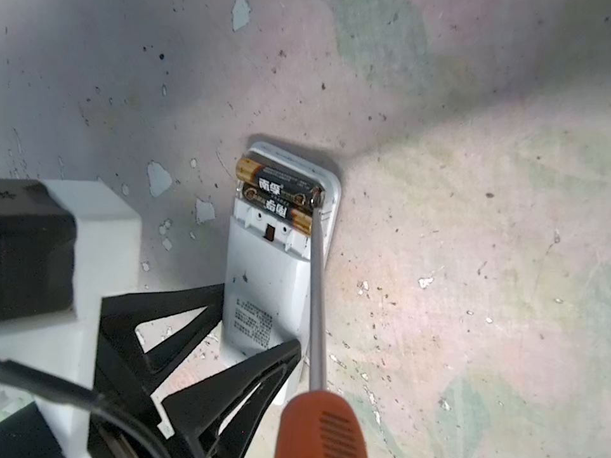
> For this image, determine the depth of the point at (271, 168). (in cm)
around 21.1 centimetres
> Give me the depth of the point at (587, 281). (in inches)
around 6.4 inches
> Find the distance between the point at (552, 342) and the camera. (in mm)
around 173 millimetres
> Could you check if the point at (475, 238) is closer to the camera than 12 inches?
yes
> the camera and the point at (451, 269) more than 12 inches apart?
no
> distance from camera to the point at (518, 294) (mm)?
around 175 millimetres
